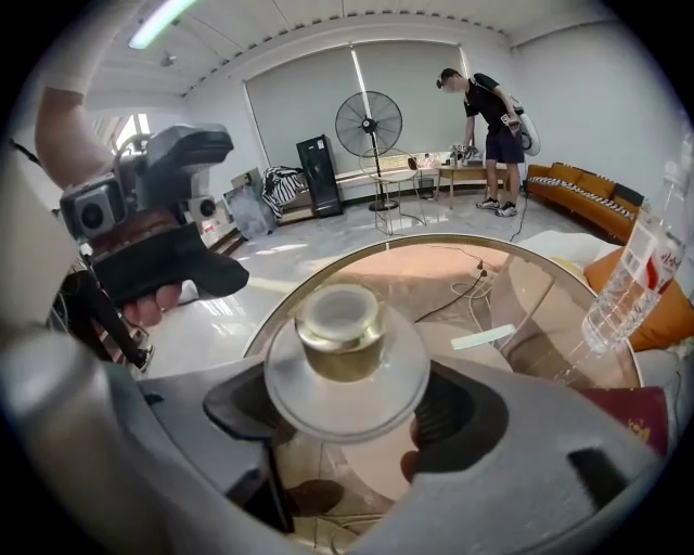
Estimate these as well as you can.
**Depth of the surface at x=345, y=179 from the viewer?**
Approximately 258.0 centimeters

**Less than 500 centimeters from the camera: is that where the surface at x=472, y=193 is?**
Yes

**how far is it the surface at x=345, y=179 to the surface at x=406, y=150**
Approximately 115.0 centimeters

